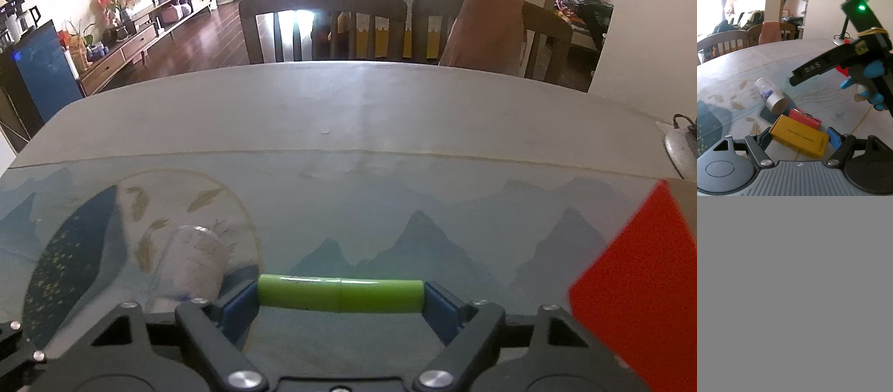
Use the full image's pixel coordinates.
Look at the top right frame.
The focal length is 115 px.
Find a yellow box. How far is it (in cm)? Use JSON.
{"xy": [800, 139], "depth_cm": 12.1}
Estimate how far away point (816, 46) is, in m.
0.481
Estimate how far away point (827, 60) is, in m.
0.131
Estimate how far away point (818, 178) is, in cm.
4.8
